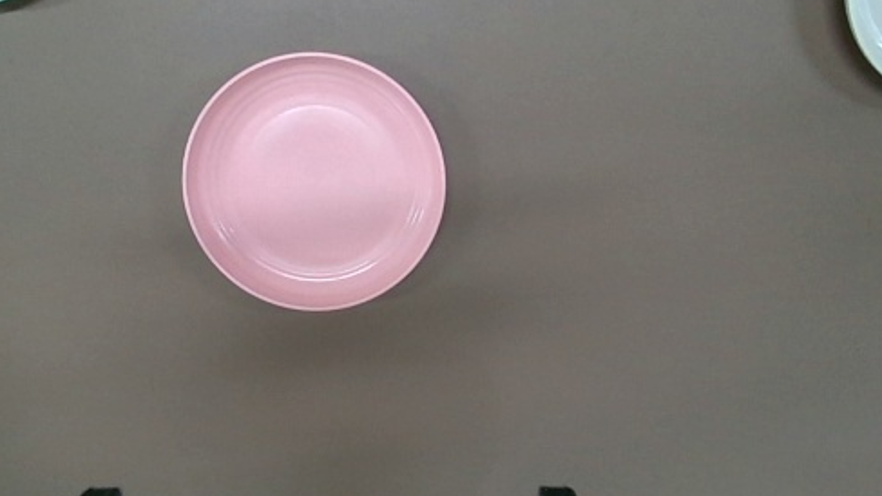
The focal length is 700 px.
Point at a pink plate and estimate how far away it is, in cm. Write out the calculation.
Position in the image: (312, 167)
Edge pixels: (221, 89), (406, 273)
Size in pixels = sqrt((406 - 221)^2 + (273 - 89)^2) = 261 px
Real size: about 19.6 cm
Depth = focal length * real size / size in pixels = 700 * 19.6 / 261 = 52.6 cm
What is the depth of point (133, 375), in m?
0.593
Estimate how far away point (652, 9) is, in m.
0.524
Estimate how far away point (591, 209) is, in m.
0.563
